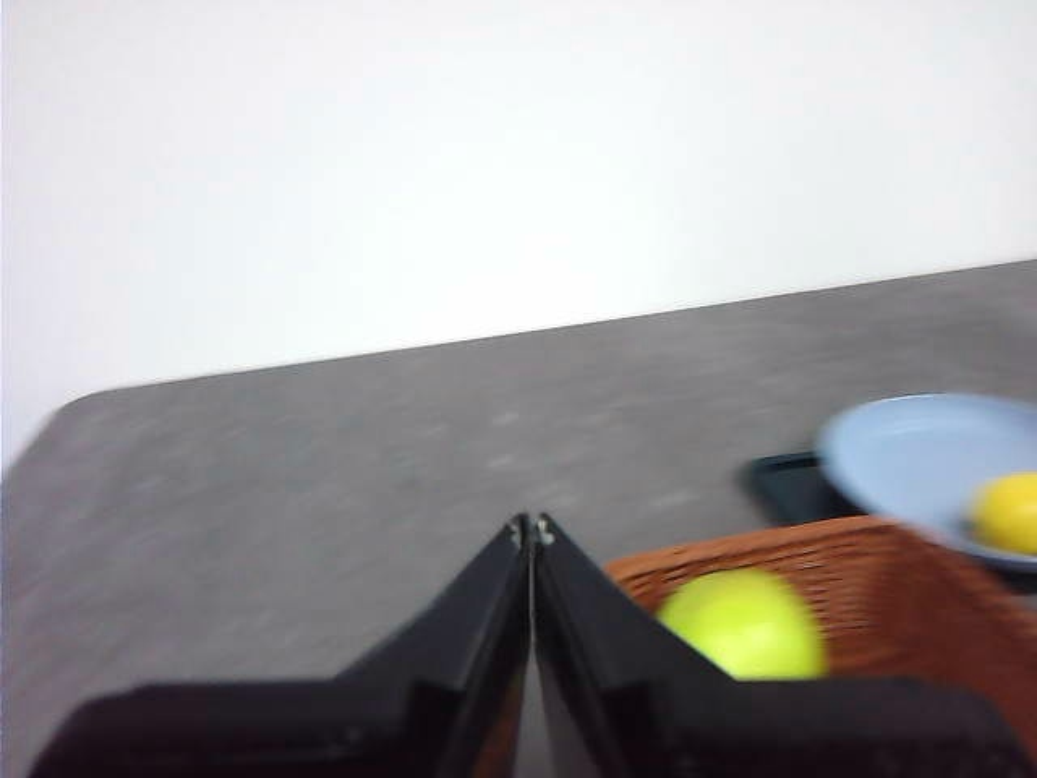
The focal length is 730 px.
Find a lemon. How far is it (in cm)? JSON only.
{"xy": [1011, 509], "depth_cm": 43.6}
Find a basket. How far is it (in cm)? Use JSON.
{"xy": [857, 598], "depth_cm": 41.0}
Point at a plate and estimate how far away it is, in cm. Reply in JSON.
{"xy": [908, 454], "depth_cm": 56.6}
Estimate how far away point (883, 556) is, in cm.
40.6
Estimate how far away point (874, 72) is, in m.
0.796
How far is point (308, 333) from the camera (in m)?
0.790
